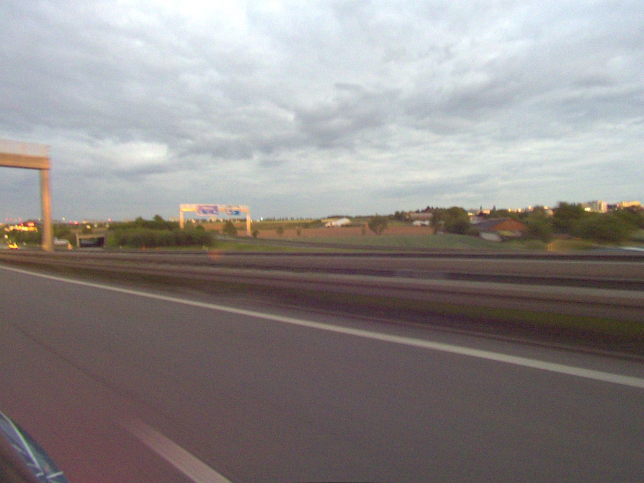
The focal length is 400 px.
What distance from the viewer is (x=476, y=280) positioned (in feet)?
31.1

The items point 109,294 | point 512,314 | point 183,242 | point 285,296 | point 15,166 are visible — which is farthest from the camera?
point 183,242

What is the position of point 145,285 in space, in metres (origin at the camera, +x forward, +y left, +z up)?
(15.71, 6.74, -1.62)

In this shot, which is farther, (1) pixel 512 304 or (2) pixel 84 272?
(2) pixel 84 272

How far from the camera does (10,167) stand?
31804 millimetres

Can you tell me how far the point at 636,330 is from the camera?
220 inches

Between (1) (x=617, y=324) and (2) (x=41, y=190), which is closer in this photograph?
(1) (x=617, y=324)

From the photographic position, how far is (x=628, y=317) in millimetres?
4943

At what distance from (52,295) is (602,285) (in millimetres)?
15600

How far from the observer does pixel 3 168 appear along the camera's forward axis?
1244 inches

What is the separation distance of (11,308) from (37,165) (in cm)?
2800

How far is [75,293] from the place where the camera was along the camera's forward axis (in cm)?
1412

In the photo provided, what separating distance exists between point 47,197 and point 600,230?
87.4m

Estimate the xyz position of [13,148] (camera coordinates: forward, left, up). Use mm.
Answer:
(31761, 23454, 6881)

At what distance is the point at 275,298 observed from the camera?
11.0 meters

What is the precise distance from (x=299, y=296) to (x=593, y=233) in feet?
281

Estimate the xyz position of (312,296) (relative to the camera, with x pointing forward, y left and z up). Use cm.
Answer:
(990, 21, -131)

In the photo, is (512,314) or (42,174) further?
(42,174)

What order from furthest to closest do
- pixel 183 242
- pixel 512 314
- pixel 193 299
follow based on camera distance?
pixel 183 242, pixel 193 299, pixel 512 314

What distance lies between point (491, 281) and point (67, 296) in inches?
509

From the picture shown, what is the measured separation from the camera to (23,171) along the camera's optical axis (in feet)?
108

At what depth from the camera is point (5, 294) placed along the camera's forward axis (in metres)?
13.9

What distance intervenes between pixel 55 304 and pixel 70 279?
448 inches
